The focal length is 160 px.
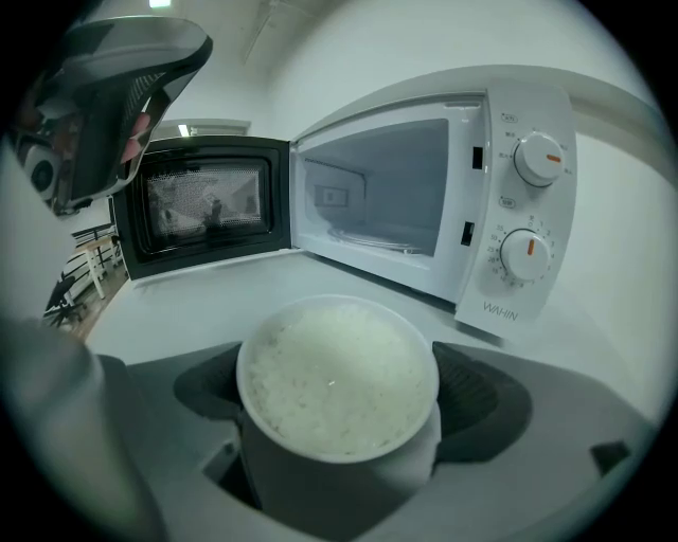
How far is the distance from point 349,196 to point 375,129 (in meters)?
0.280

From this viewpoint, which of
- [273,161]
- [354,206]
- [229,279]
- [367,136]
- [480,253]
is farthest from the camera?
[354,206]

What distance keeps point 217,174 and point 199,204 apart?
2.45 inches

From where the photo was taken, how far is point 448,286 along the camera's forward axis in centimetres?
16.0

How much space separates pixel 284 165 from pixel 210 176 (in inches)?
5.43

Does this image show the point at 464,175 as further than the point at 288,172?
No

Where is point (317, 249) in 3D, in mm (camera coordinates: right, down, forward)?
(-44, -39, 307)

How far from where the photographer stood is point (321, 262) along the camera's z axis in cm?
30.9

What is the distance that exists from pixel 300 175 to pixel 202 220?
20.5cm

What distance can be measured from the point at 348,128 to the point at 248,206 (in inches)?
8.64

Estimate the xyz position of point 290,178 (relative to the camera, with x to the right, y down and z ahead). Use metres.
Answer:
(-0.100, -0.186, 0.295)

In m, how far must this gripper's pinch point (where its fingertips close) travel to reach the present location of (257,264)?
0.241

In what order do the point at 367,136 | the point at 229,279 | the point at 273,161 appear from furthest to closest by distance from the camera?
the point at 273,161
the point at 229,279
the point at 367,136

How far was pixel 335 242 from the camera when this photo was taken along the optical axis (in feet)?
0.932

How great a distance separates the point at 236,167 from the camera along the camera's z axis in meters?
0.229

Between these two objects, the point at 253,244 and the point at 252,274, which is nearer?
the point at 252,274

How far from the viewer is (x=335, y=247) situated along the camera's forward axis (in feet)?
0.901

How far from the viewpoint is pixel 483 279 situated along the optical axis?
113mm

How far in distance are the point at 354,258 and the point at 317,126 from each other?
23.0 centimetres

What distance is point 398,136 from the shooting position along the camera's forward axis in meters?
0.175

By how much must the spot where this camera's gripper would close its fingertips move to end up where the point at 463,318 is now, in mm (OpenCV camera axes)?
(131, -4, 27)

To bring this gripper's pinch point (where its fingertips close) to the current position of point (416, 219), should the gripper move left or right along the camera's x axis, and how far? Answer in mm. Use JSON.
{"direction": "right", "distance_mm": 226}

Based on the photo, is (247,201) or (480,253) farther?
(247,201)

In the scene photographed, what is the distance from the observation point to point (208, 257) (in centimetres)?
24.5

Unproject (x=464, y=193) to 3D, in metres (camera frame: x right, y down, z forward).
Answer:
(0.120, -0.073, 0.123)

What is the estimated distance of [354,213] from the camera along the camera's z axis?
473mm
